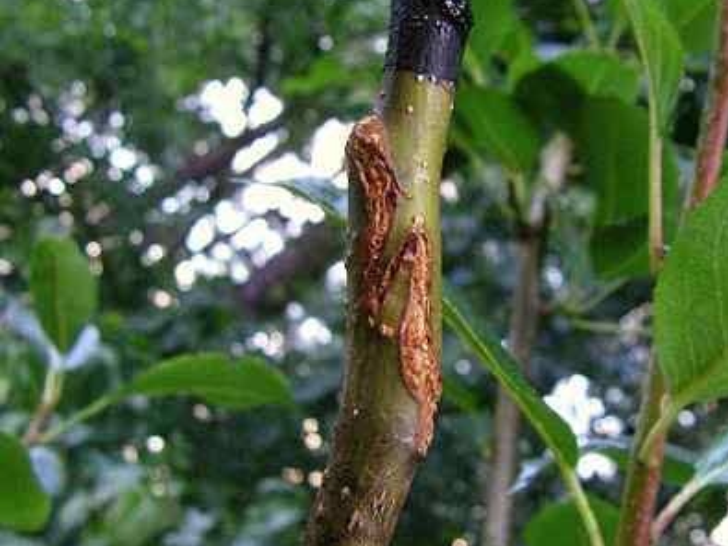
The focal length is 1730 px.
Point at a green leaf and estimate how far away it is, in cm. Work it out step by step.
Position in the image: (513, 382)
Endpoints: (443, 296), (575, 463)
Size in the image = √((575 - 443)² + (463 - 296)²) = 213 px
Real size ≈ 4.5 cm
Distance from the camera = focal length × real size / size in the image = 1730 × 4.5 / 213 = 36.5 cm
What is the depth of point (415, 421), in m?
0.292
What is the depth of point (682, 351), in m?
0.364
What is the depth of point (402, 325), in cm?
29.2
